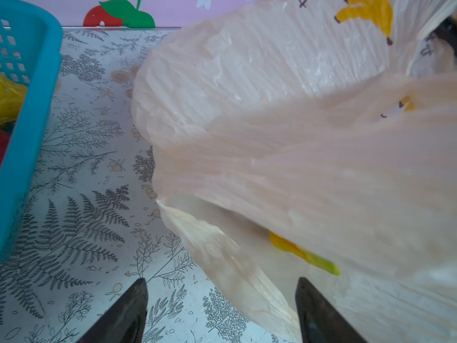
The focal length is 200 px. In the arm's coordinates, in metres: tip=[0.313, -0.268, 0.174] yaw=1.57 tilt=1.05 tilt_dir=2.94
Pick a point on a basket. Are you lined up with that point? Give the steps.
Basket: at (2, 30)
Spot straight below the gripper: (173, 299)
Gap right in the picture ≈ -0.218 m
Gap up in the picture ≈ 0.231 m
Picture right, in the arm's axes = (cos(yaw), sin(yaw)) = (cos(1.57), sin(1.57)) = (0.001, 1.000)
Picture up, in the arm's axes = (-sin(yaw), cos(yaw)) = (-1.000, 0.001)
Move = gap right × picture right + gap up × picture up = -0.218 × (0.001, 1.000) + 0.231 × (-1.000, 0.001) = (-0.231, -0.218) m
Goal = tip + move = (0.313, -0.268) + (-0.231, -0.218) = (0.082, -0.486) m
Distance to move = √((-0.231)² + (-0.218)²) = 0.318 m
Lined up (within 0.02 m)? 0.318 ≥ 0.02, so no
